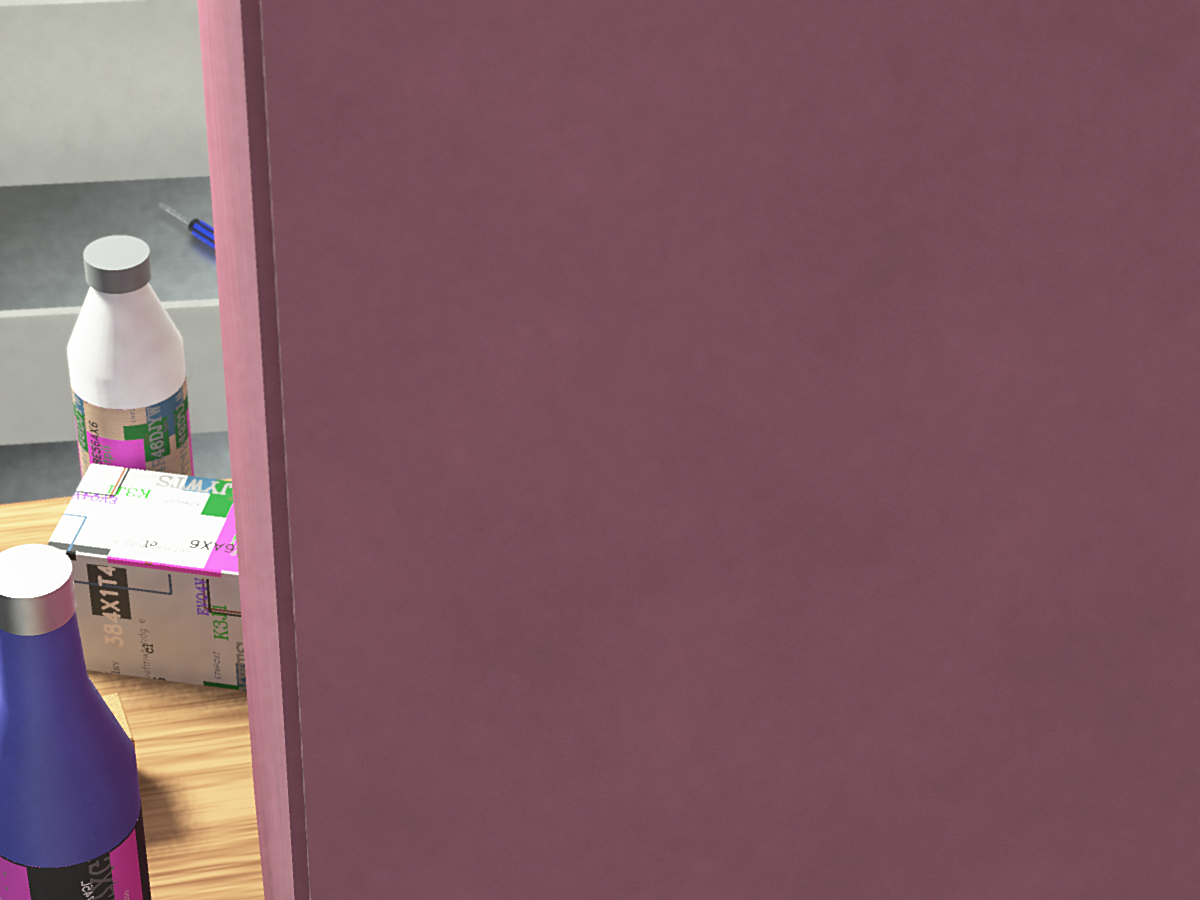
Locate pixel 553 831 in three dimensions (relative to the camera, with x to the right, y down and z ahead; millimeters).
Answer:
(-11, 88, 595)

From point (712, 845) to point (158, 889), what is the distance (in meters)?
0.541

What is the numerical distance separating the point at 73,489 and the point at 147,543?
4.499 feet

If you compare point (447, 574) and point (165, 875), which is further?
point (165, 875)

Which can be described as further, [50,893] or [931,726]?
[50,893]

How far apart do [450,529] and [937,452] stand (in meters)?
0.105

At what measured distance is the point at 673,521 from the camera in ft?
1.793

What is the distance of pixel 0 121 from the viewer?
3.097 metres

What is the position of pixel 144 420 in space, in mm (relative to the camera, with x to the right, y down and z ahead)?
(-213, -14, 1207)

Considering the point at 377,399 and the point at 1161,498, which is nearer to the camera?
the point at 377,399

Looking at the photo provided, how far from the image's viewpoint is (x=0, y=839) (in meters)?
0.945

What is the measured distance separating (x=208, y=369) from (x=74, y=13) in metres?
0.844

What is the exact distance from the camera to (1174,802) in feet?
2.056

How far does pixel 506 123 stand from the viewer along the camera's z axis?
0.482 metres

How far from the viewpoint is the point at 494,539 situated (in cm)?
54.1

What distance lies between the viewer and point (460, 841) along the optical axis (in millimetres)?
592

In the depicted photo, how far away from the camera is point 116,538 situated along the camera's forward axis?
1173 mm
